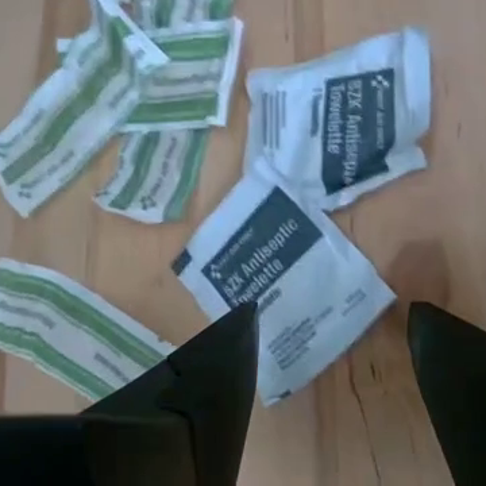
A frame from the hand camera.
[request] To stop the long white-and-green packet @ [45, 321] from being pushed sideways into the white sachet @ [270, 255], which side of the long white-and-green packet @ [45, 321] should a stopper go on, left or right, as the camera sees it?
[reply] Right
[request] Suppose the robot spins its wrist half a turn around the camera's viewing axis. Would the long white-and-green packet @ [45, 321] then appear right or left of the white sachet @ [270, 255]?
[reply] Right
